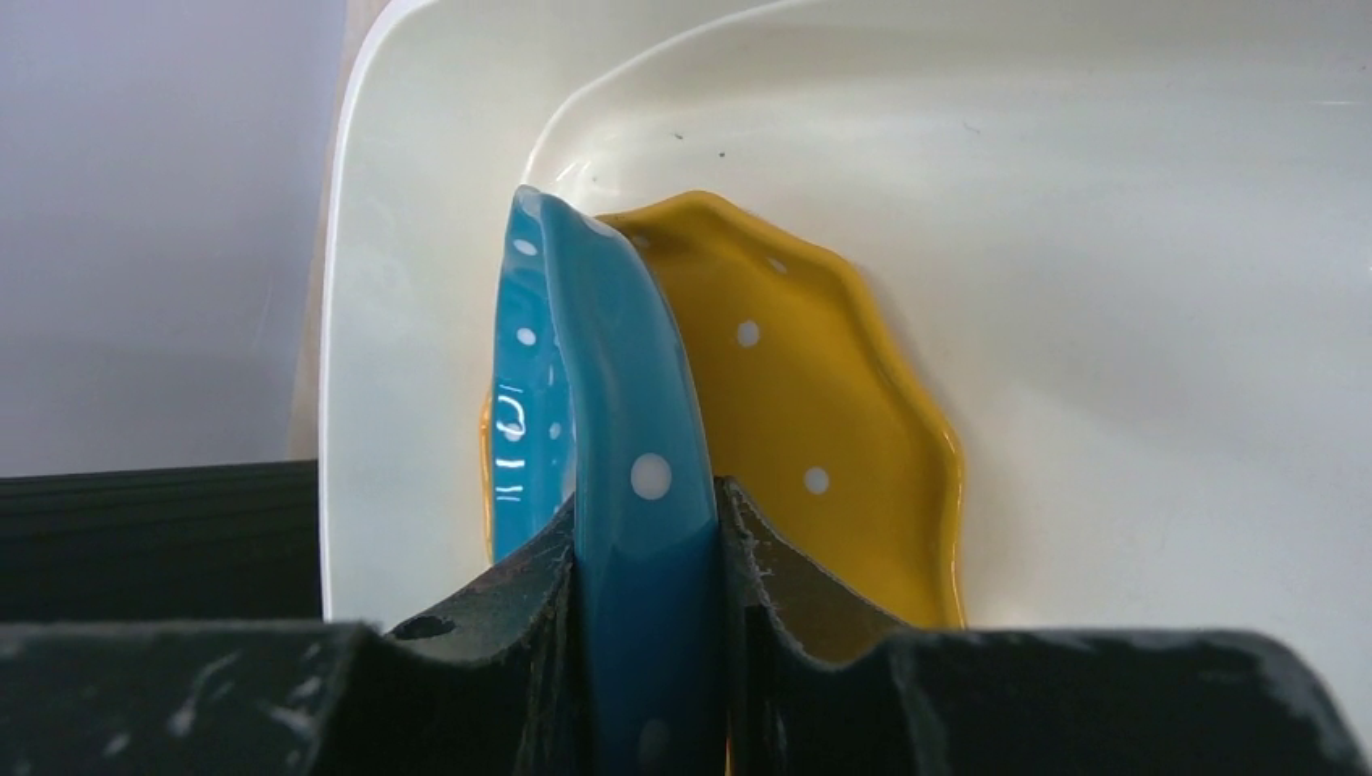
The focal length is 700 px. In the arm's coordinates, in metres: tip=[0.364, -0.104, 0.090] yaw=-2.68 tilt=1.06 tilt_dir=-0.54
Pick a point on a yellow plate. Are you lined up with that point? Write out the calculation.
Yellow plate: pixel (830, 437)
Spot straight below the gripper: (810, 464)
Gap right in the picture ≈ 0.005 m
Gap up in the picture ≈ 0.008 m
Picture right, in the arm's axes = (cos(yaw), sin(yaw)) = (cos(-2.68), sin(-2.68)) = (-0.895, -0.445)
Picture up, in the arm's axes = (-sin(yaw), cos(yaw)) = (0.445, -0.895)
Move = gap right * picture right + gap up * picture up = 0.005 * (-0.895, -0.445) + 0.008 * (0.445, -0.895) = (-0.001, -0.009) m
Target = tip + move = (0.364, -0.104) + (-0.001, -0.009) = (0.363, -0.113) m
Length of the move = sqrt((-0.001)^2 + (-0.009)^2) = 0.009 m
Lined up (within 0.02 m)? 0.009 < 0.02, so yes
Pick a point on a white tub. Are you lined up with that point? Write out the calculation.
White tub: pixel (1078, 168)
Spot straight below the gripper: (810, 464)
Gap right in the picture ≈ 0.060 m
Gap up in the picture ≈ 0.072 m
Picture right, in the arm's axes = (cos(yaw), sin(yaw)) = (cos(-2.68), sin(-2.68)) = (-0.895, -0.445)
Picture up, in the arm's axes = (-sin(yaw), cos(yaw)) = (0.445, -0.895)
Move = gap right * picture right + gap up * picture up = 0.060 * (-0.895, -0.445) + 0.072 * (0.445, -0.895) = (-0.022, -0.091) m
Target = tip + move = (0.364, -0.104) + (-0.022, -0.091) = (0.342, -0.195) m
Length of the move = sqrt((-0.022)^2 + (-0.091)^2) = 0.094 m
Lined up (within 0.02 m)? 0.094 >= 0.02, so no
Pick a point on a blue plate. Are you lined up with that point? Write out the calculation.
Blue plate: pixel (592, 372)
Spot straight below the gripper: (810, 464)
Gap right in the picture ≈ 0.019 m, ignoring height (the point only appears left of the landing spot because of the viewpoint)
Gap up in the picture ≈ 0.025 m
Picture right, in the arm's axes = (cos(yaw), sin(yaw)) = (cos(-2.68), sin(-2.68)) = (-0.895, -0.445)
Picture up, in the arm's axes = (-sin(yaw), cos(yaw)) = (0.445, -0.895)
Move = gap right * picture right + gap up * picture up = 0.019 * (-0.895, -0.445) + 0.025 * (0.445, -0.895) = (-0.006, -0.031) m
Target = tip + move = (0.364, -0.104) + (-0.006, -0.031) = (0.358, -0.135) m
Length of the move = sqrt((-0.006)^2 + (-0.031)^2) = 0.032 m
Lined up (within 0.02 m)? 0.032 >= 0.02, so no
